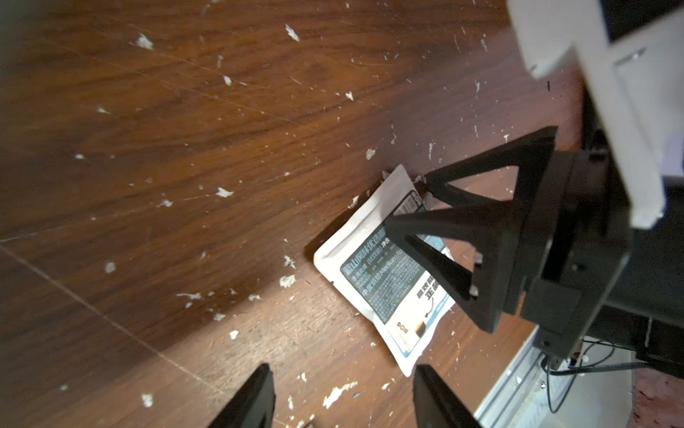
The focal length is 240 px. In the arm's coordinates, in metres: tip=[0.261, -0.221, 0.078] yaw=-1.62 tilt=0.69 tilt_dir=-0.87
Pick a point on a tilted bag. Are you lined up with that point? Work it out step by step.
Tilted bag: at (385, 293)
Spot straight below the gripper: (292, 320)
Error right in the image ≈ 0.070 m
Error up in the image ≈ 0.006 m
Image right, in the arm's axes = (cos(yaw), sin(yaw)) = (cos(-1.62), sin(-1.62)) = (-0.049, -0.999)
Image up, in the arm's axes = (-sin(yaw), cos(yaw)) = (0.999, -0.049)
Move = error right × image right + error up × image up = 0.070 × (-0.049, -0.999) + 0.006 × (0.999, -0.049) = (0.003, -0.070) m
Target = tip + move = (0.261, -0.221) + (0.003, -0.070) = (0.264, -0.291) m
Length of the move = √(0.003² + (-0.070)²) = 0.070 m
Lined up (within 0.02 m)? 0.070 ≥ 0.02, so no
